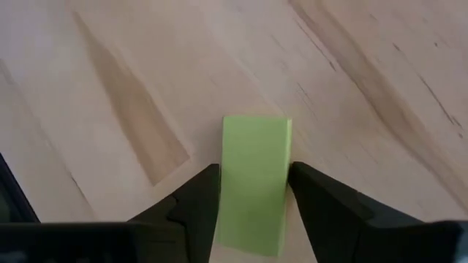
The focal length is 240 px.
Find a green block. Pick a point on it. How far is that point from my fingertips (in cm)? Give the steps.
Where the fingertips would meet: at (261, 172), depth: about 10.9 cm
Green block: at (256, 135), depth: about 9.1 cm
Ahead = object depth - fingertip depth = 9.1 - 10.9 = -1.8 cm
Right of the fingertips: about -0.4 cm
Down from the fingertips: about -1.7 cm
Straight-line distance = sqrt(ahead^2 + right^2 + down^2) = sqrt((-1.8)^2 + (-0.4)^2 + (-1.7)^2) = 2.5 cm
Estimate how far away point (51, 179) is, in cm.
13.5
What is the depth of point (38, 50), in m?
0.129
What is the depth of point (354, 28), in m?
0.085
